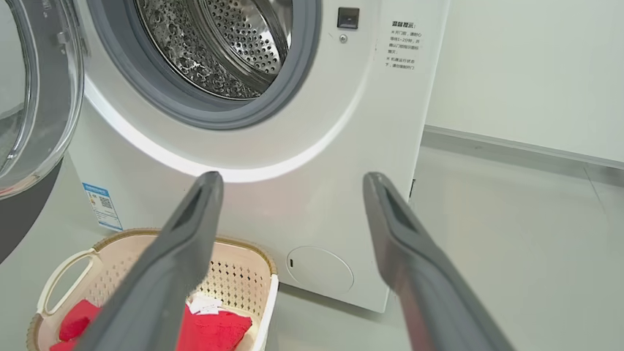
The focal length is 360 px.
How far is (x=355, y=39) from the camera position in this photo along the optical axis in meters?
0.37

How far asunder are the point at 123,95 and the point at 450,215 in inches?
27.35

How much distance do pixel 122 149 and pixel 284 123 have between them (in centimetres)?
28.0

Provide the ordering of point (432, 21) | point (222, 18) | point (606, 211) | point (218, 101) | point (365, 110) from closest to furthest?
point (432, 21), point (365, 110), point (218, 101), point (222, 18), point (606, 211)

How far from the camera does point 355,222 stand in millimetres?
486

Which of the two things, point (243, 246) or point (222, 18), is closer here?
point (243, 246)

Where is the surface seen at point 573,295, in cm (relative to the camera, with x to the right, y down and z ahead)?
(45.0, 20.7, 67.2)

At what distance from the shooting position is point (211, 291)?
0.58 meters

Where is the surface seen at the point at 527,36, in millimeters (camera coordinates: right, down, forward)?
(465, -303, 799)

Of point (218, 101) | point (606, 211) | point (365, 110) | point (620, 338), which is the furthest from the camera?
point (606, 211)

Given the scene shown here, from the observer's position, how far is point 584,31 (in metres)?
0.76

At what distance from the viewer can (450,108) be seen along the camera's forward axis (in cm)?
95.4

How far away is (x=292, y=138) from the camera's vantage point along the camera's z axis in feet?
1.50

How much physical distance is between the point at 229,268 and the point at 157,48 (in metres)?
0.36

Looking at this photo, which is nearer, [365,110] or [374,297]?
[365,110]

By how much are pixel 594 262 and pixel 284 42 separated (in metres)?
0.75

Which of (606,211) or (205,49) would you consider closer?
(205,49)

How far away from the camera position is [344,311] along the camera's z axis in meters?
0.61

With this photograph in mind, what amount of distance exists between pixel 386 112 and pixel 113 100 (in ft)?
1.31

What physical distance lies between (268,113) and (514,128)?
0.74 metres

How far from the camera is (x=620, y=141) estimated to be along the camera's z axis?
2.850 feet

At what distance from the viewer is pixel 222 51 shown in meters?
0.78

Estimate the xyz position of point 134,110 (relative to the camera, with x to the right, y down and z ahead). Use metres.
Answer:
(-0.267, -0.097, 0.514)
